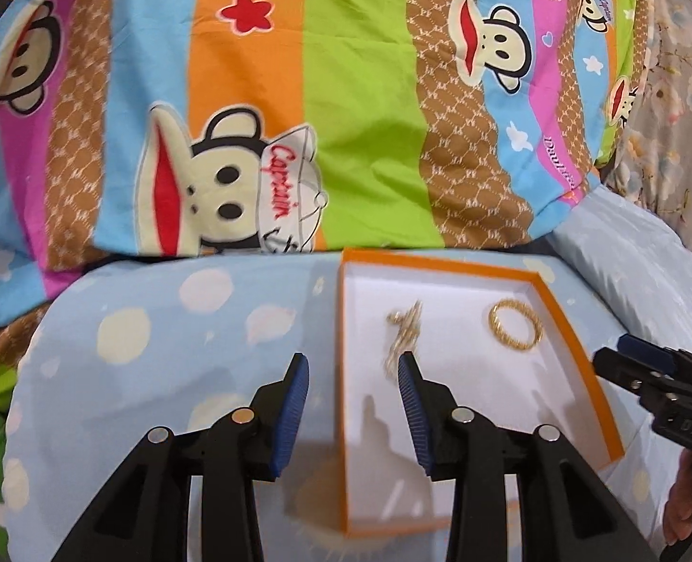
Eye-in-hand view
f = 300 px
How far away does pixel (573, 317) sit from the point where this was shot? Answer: Roughly 27 cm
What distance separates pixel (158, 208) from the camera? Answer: Roughly 26 cm
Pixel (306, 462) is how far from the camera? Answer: Roughly 14 cm
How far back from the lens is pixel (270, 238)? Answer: Roughly 29 cm
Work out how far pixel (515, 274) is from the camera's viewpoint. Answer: Roughly 27 cm
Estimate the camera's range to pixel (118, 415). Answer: Roughly 14 cm
